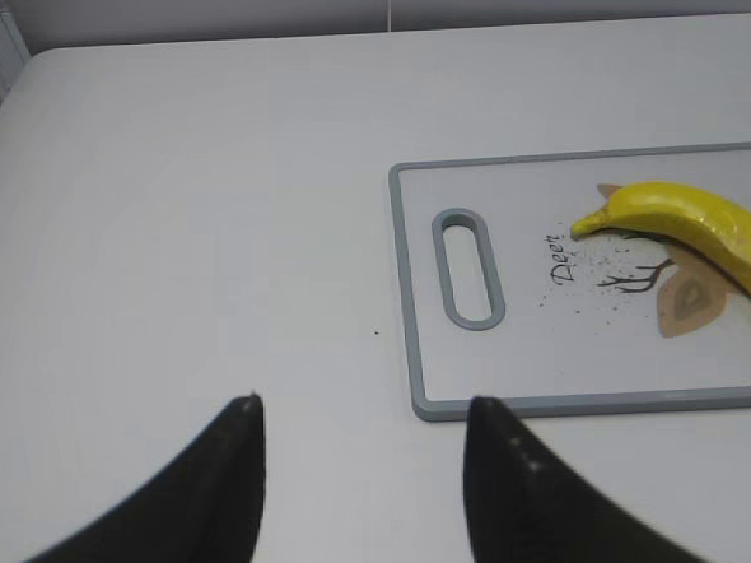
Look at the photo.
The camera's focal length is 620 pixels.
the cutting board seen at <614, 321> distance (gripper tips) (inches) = 13
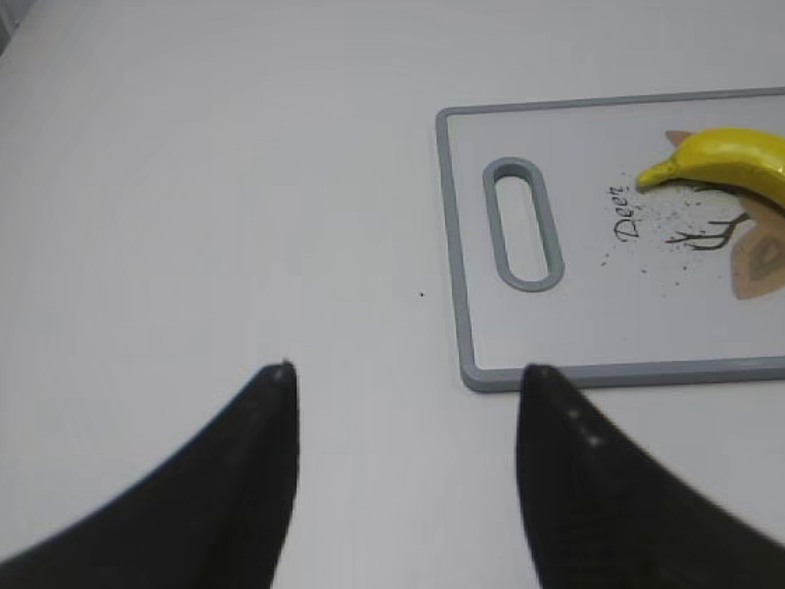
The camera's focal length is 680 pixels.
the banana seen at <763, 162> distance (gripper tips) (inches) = 15
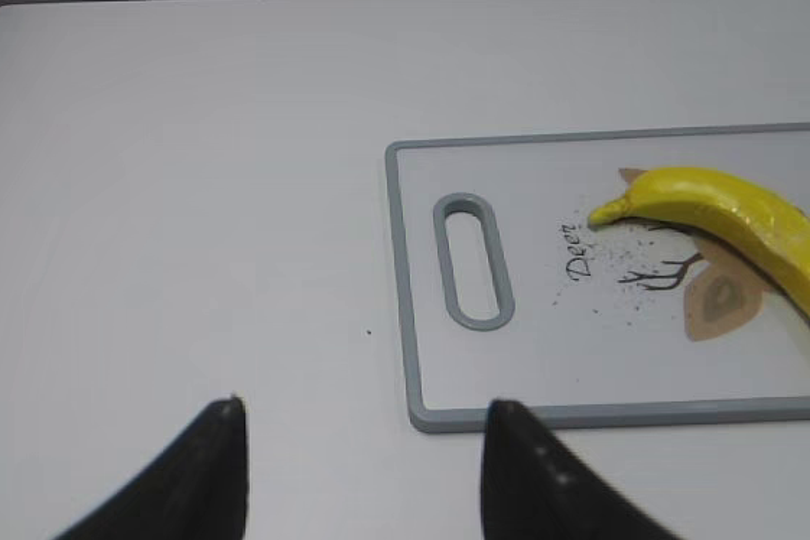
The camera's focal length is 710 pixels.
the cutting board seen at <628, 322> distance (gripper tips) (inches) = 13
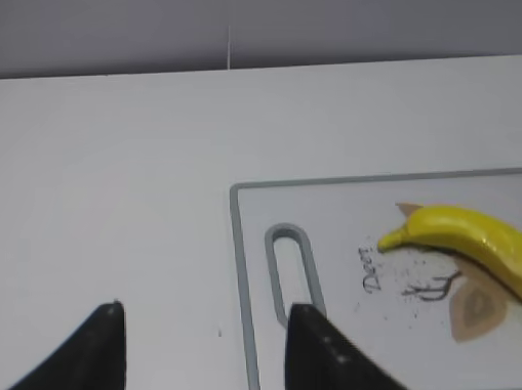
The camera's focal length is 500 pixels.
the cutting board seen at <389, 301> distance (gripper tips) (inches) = 13
